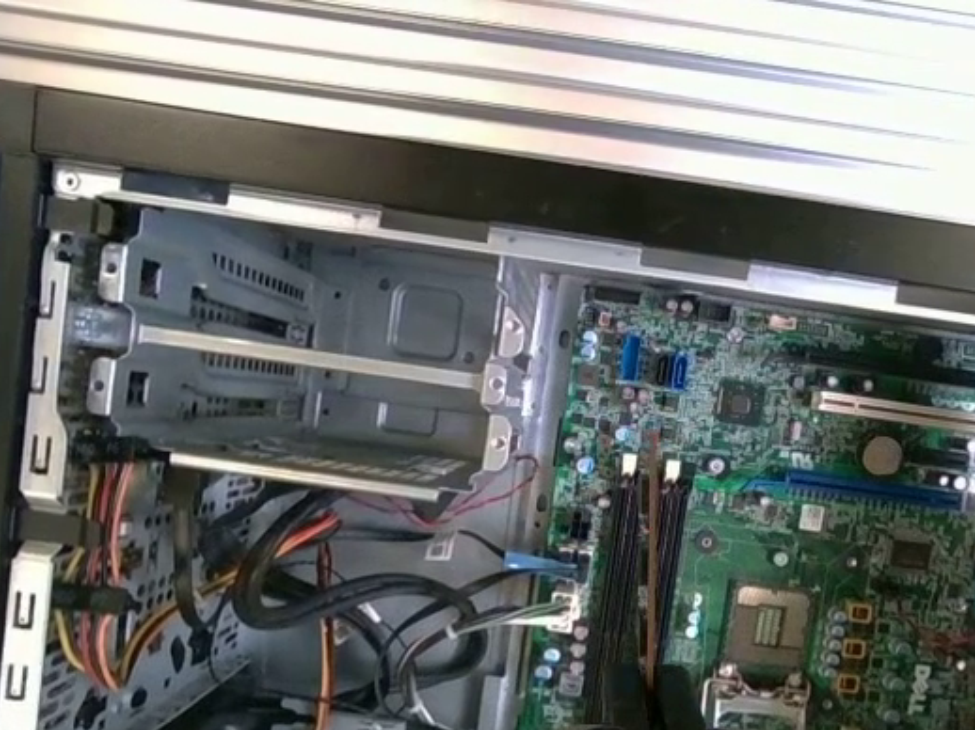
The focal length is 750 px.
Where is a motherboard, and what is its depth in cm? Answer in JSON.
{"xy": [846, 461], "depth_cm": 37.4}
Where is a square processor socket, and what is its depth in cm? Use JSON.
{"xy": [767, 634], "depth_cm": 37.8}
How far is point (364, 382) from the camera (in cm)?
38.1
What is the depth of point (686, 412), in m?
0.369
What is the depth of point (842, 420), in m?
0.371
